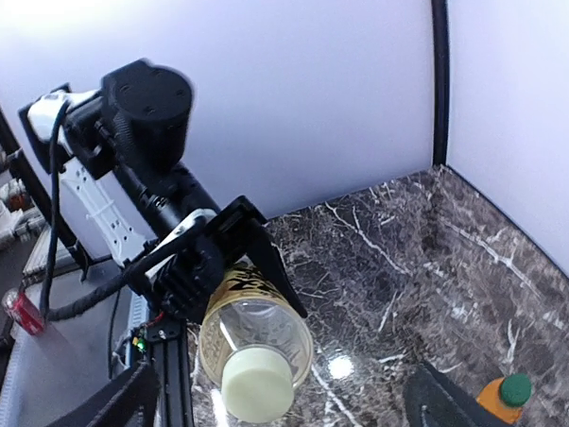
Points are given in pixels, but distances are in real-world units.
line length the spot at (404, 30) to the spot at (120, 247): 73.4 cm
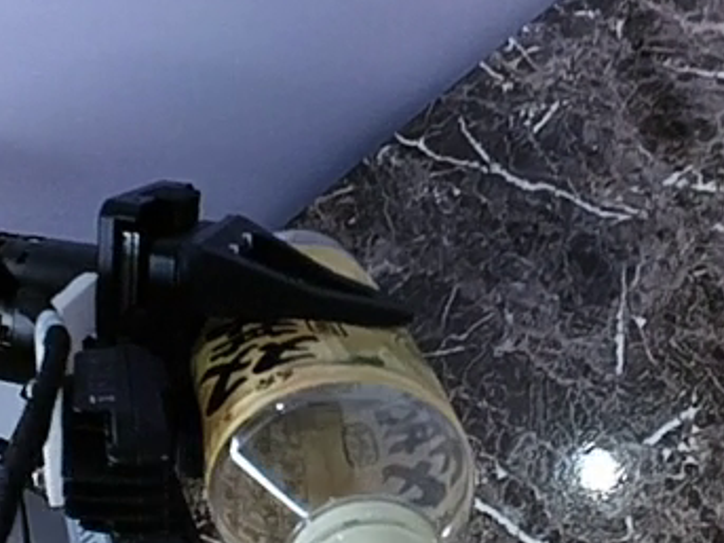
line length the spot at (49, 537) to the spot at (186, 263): 54.2 cm
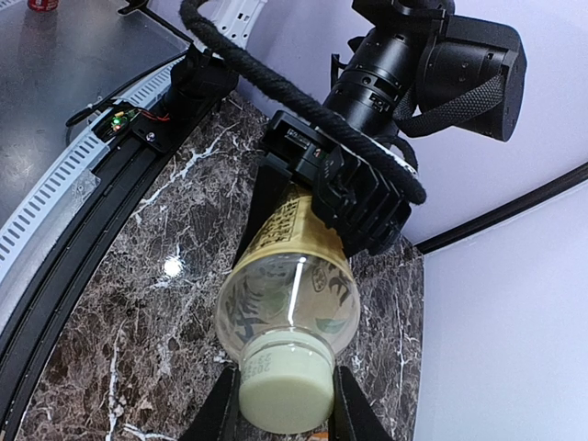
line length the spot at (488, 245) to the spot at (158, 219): 80.1 cm
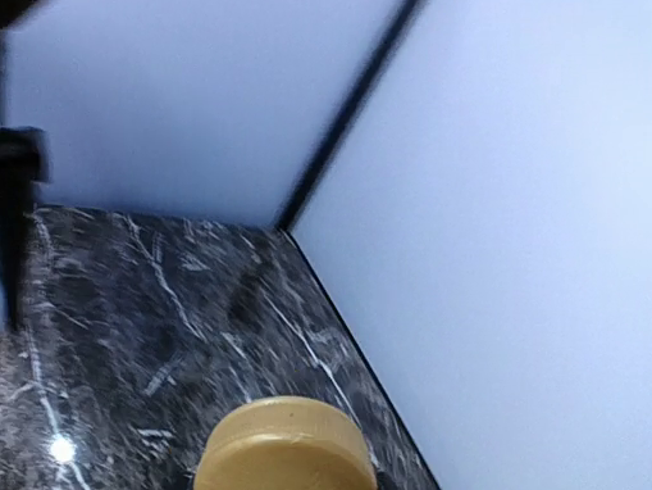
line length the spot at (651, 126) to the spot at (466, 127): 29.8 cm
